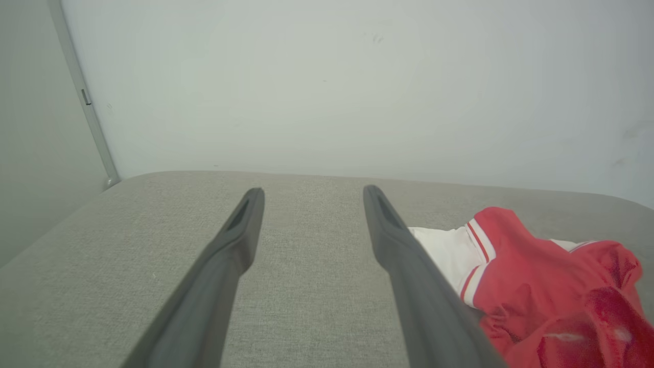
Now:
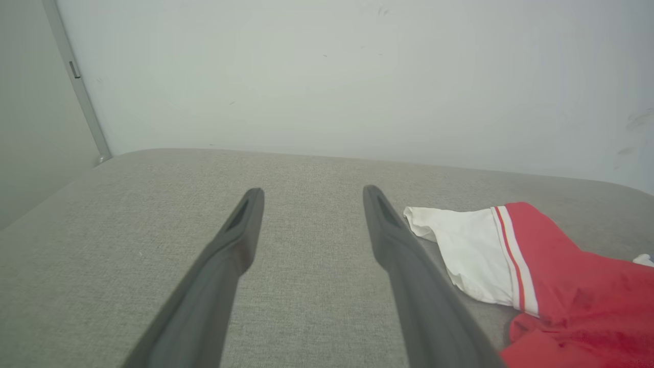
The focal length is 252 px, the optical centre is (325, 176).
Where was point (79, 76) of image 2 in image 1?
[90, 103]
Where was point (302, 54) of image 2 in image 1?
[302, 80]
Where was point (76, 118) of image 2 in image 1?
[86, 142]
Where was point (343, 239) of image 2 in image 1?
[345, 258]
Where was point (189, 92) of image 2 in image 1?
[195, 116]
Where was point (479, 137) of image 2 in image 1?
[474, 153]
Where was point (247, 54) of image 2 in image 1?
[250, 81]
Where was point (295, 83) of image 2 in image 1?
[296, 106]
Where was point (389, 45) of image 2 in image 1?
[384, 70]
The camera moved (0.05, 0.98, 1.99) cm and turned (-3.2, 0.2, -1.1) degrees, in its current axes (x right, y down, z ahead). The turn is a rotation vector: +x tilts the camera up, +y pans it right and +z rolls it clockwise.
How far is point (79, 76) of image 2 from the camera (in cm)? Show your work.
Same point in image 1: (90, 103)
Lens distortion: too large to triangulate
Estimated depth ~ 54.2 cm
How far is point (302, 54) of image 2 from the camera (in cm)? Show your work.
Same point in image 1: (302, 80)
Lens distortion: small
With the camera's turn undone = (302, 80) rotated by (3.2, -0.2, 1.1) degrees = (303, 63)
Disparity in y = 63 - 54 = 9 px, too small to triangulate
Estimated depth ~ 53.0 cm
